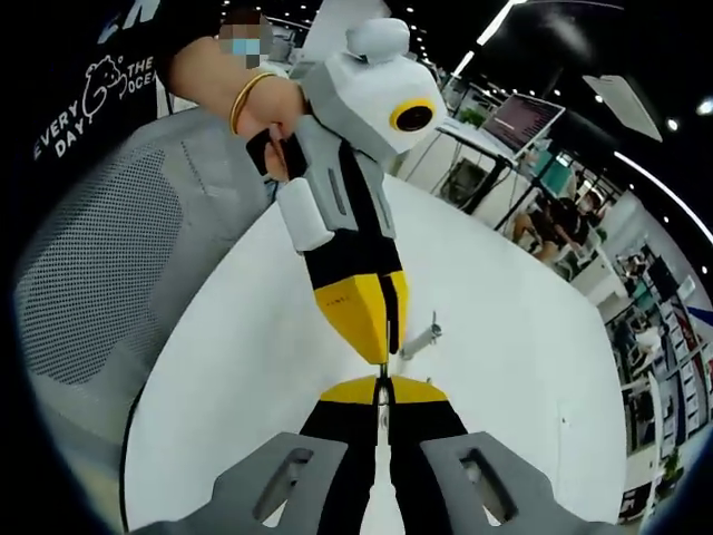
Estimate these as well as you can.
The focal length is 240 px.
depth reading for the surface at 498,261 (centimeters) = 46.4
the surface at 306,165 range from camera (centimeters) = 9.6
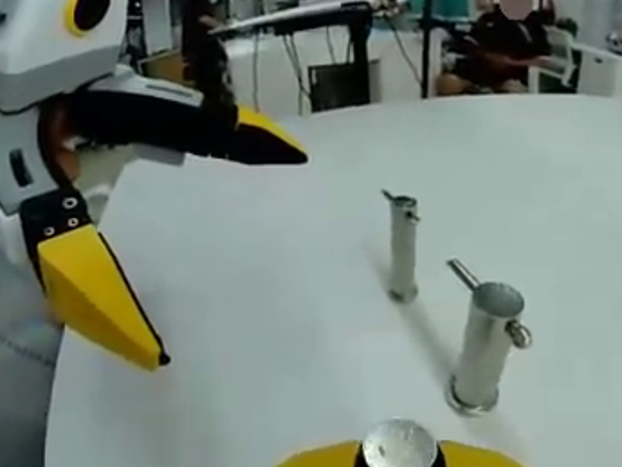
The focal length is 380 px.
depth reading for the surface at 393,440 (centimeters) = 8.9
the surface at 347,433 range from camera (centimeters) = 15.0
